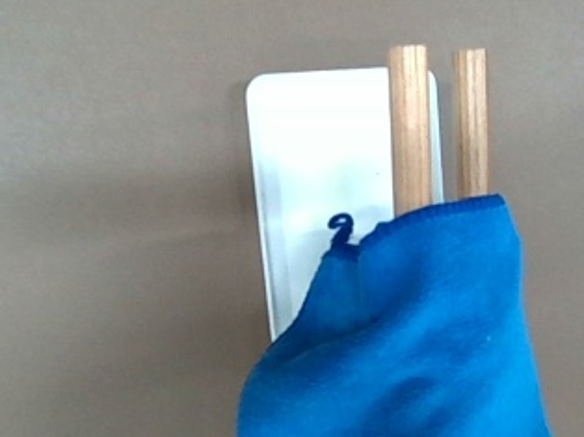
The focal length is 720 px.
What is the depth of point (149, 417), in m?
0.39
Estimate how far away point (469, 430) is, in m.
0.28
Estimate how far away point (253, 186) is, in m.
0.39
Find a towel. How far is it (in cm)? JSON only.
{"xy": [395, 413], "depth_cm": 27.8}
